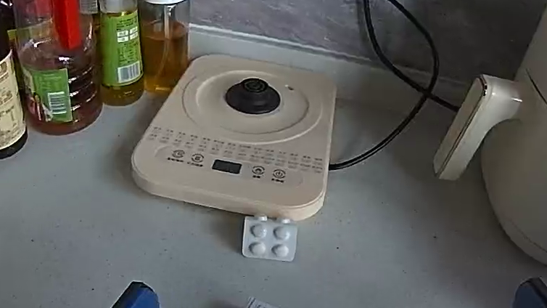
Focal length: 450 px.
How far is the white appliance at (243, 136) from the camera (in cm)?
43.0
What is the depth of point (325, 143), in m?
0.426
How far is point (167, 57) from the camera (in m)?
0.462
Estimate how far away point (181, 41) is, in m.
0.464
